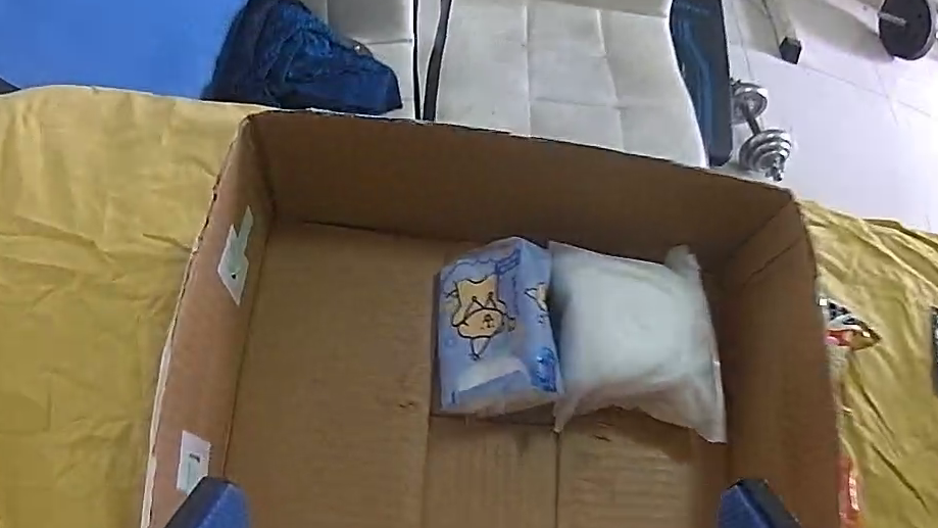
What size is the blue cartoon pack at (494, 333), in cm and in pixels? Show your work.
Actual size ≈ 9.9 cm
Endpoints: (488, 246), (501, 413)
Size in the image = √((501 - 488)² + (413 - 246)²) = 168 px
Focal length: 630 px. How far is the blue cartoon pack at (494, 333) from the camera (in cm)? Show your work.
Depth = focal length × actual size / size in the image = 630 × 9.9 / 168 = 37.1 cm
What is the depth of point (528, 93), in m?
0.905
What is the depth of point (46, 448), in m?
0.325
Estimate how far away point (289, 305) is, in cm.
38.4
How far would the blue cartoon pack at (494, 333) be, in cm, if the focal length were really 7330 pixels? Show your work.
Depth = focal length × actual size / size in the image = 7330 × 9.9 / 168 = 431.9 cm
